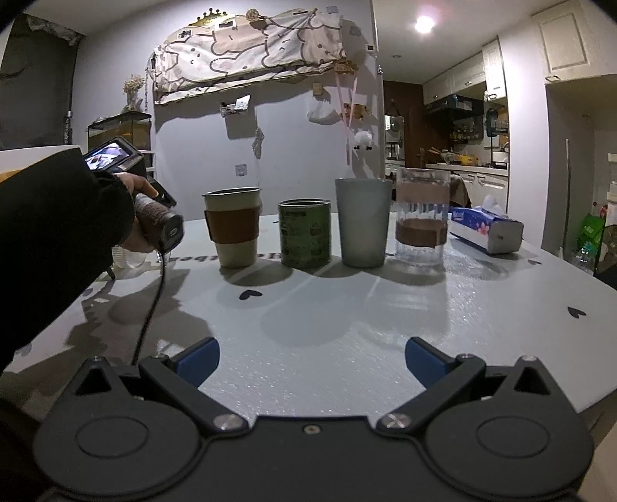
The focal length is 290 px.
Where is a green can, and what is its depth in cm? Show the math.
Position in the image: (305, 232)
Edges: (279, 234), (330, 233)
Apparent size = √((330 - 279)² + (234 - 233)²) = 51 px
True size ≈ 6.8 cm
Distance from the camera = focal length · true size / apparent size = 290 · 6.8 / 51 = 38.7 cm
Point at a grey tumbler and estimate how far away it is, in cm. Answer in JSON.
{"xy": [363, 221], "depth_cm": 35.1}
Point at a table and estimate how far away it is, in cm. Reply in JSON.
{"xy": [328, 328], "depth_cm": 23.9}
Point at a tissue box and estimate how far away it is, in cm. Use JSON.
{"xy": [485, 229], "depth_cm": 39.4}
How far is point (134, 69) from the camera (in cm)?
103.6
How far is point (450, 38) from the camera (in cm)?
149.8
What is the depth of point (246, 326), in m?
0.245
